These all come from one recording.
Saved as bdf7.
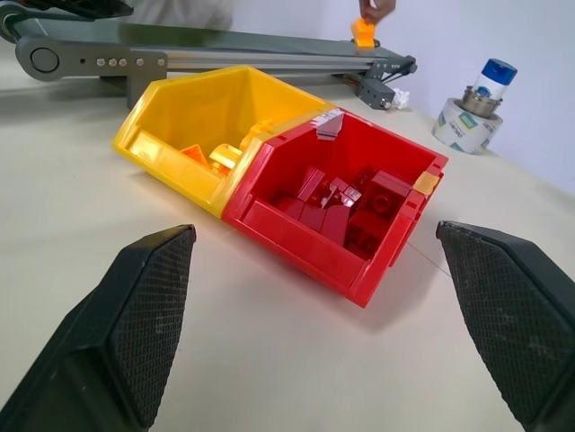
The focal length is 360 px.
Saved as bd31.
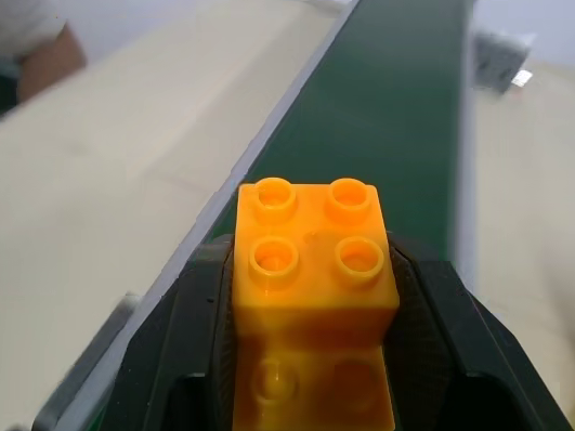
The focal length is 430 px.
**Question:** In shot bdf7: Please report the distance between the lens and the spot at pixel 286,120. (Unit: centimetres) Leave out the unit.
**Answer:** 36.8

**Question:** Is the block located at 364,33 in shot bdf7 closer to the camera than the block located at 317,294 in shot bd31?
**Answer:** No.

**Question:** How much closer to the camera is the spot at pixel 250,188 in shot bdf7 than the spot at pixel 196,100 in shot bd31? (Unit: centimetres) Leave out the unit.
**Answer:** 7.8

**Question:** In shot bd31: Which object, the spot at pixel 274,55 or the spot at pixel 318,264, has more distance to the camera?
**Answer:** spot at pixel 274,55

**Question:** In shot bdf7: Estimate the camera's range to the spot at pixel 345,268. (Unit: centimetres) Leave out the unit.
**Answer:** 22.8

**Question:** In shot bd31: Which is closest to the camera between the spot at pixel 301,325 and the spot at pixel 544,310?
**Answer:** spot at pixel 301,325

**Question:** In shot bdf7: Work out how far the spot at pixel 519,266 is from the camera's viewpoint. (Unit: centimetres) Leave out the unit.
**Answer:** 7.1

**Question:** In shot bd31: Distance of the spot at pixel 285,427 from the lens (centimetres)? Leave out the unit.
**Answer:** 8.1

